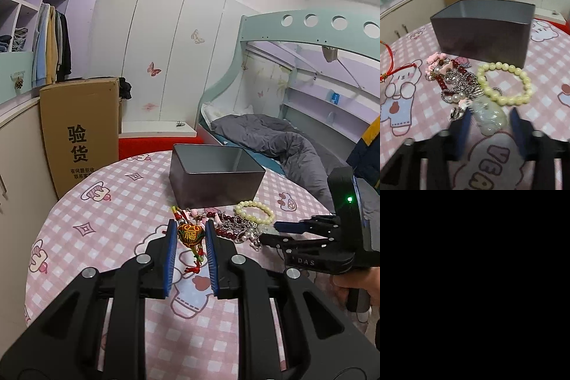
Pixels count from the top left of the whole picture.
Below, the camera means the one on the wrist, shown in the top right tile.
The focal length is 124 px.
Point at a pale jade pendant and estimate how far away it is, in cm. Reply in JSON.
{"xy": [490, 116], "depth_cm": 11.6}
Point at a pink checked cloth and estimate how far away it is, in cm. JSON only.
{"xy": [560, 115], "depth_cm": 11.8}
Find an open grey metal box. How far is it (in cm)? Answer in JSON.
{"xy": [485, 38], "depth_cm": 14.6}
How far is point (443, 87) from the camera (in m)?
0.15
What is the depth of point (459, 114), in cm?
12.6
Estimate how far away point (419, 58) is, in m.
0.20
